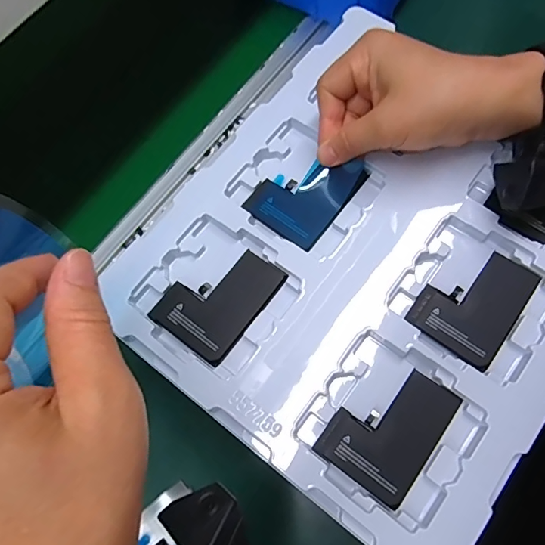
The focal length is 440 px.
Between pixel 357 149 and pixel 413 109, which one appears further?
pixel 357 149

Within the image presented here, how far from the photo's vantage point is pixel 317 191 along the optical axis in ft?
1.034

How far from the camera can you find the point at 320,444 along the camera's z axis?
261mm

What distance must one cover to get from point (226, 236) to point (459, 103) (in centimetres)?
17.3

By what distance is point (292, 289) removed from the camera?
0.293 meters

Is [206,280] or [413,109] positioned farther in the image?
[206,280]

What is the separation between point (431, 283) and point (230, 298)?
0.137 meters

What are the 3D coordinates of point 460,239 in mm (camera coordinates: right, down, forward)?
(132, -23, 297)

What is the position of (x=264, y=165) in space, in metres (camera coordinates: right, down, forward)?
(-0.005, -0.081, 0.336)

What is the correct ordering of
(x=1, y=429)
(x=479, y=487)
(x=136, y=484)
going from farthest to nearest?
(x=479, y=487) > (x=136, y=484) > (x=1, y=429)

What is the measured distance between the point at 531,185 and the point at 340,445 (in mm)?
194

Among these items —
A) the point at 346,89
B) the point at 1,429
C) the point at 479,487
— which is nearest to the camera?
the point at 1,429

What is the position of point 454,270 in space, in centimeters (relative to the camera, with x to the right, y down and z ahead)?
(12.4, -0.1, 28.9)

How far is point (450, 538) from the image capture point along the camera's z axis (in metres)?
0.230

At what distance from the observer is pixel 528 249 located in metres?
0.281

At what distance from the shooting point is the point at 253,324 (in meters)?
0.291

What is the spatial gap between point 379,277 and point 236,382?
130mm

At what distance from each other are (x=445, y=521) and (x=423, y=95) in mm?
242

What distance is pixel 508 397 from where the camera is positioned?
250 millimetres

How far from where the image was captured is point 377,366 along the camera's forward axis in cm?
27.8

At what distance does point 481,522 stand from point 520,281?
152 millimetres

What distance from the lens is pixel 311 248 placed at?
0.995ft

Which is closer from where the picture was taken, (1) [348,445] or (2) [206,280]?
(1) [348,445]
